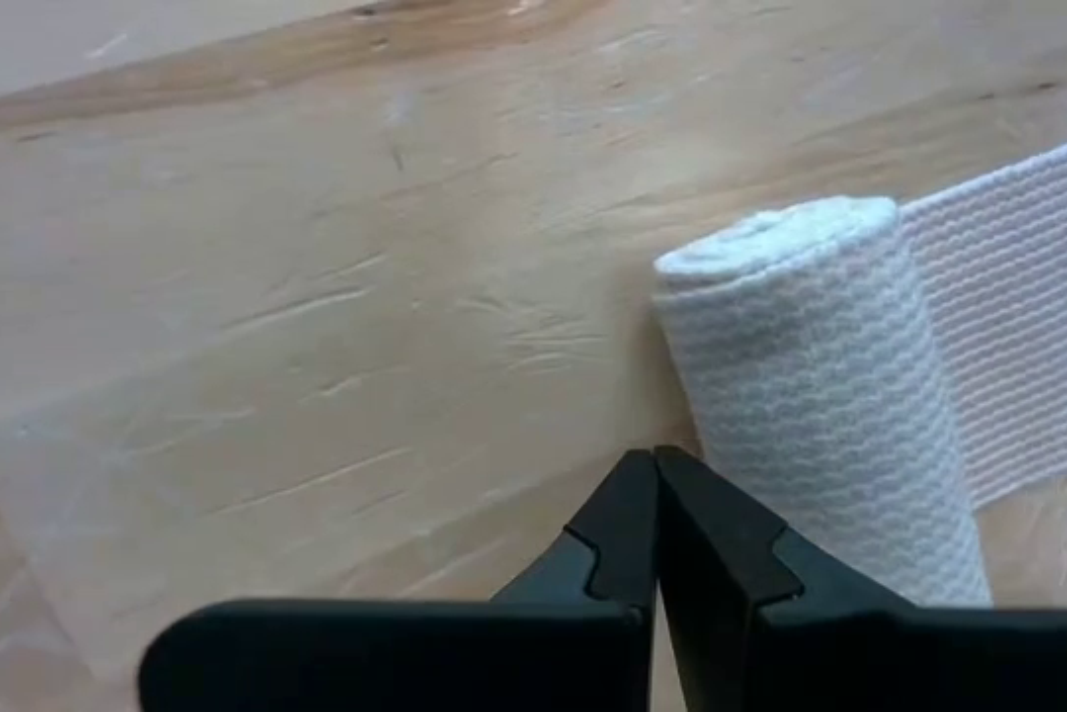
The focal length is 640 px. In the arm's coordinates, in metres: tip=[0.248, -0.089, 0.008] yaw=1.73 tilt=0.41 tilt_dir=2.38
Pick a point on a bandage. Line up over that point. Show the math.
Bandage: at (840, 406)
Where the gripper would land: (613, 452)
Offset right in the image: about 0.037 m
Offset up in the image: about 0.010 m
Image right, in the arm's axes = (cos(yaw), sin(yaw)) = (cos(1.73), sin(1.73)) = (-0.159, 0.987)
Image up, in the arm's axes = (-sin(yaw), cos(yaw)) = (-0.987, -0.159)
Move = offset right * image right + offset up * image up = 0.037 * (-0.159, 0.987) + 0.010 * (-0.987, -0.159) = (-0.016, 0.035) m
Goal = tip + move = (0.248, -0.089) + (-0.016, 0.035) = (0.232, -0.054) m
Distance to move = sqrt((-0.016)^2 + 0.035^2) = 0.038 m
Lined up before moving (within 0.02 m)? 0.038 >= 0.02, so no
